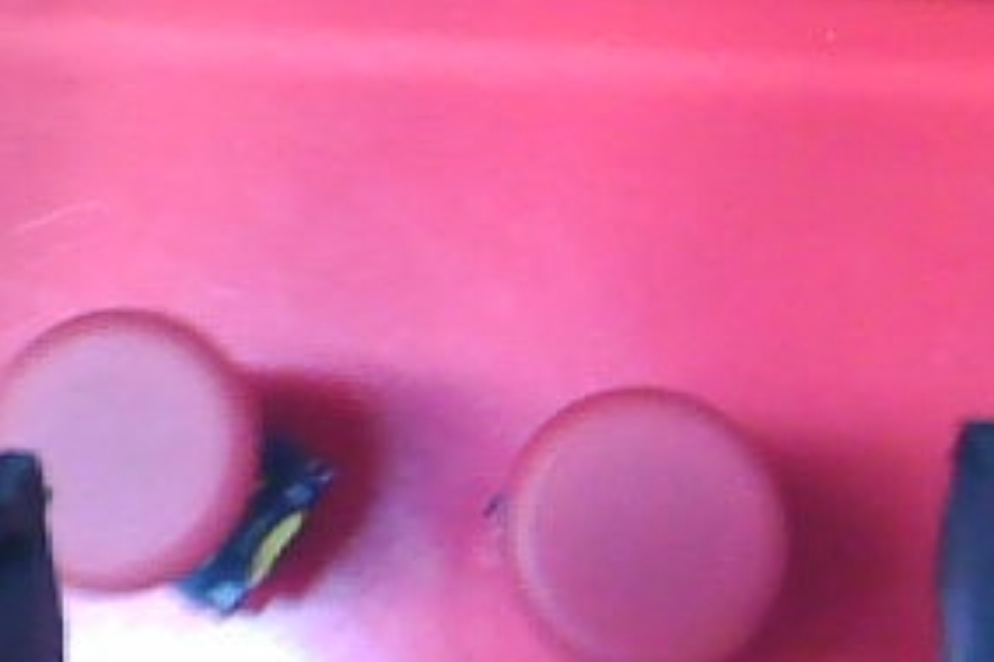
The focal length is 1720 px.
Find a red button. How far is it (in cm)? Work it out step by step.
Position in the image: (138, 418)
Opposite edges: (74, 322), (199, 565)
Span in pixels = sqrt((199 - 74)**2 + (565 - 322)**2) = 273 px
Actual span ~ 3.6 cm
Distance from the camera = focal length * actual span / span in pixels = 1720 * 3.6 / 273 = 22.7 cm
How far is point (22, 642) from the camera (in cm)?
10.3
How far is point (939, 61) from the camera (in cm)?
32.4
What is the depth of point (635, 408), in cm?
23.1
